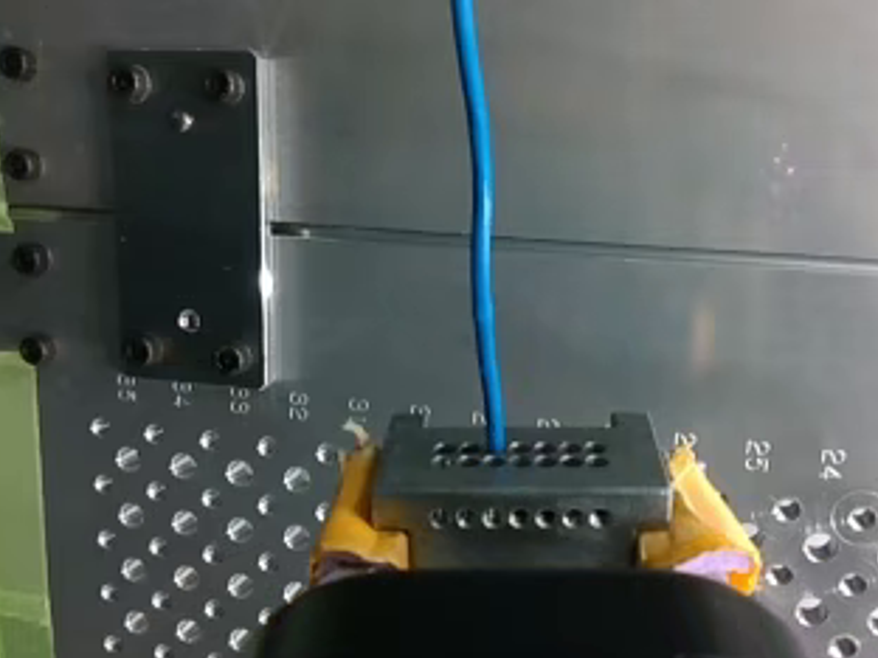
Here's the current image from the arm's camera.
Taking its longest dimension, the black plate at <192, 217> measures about 10 cm.
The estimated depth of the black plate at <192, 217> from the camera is 26 cm.
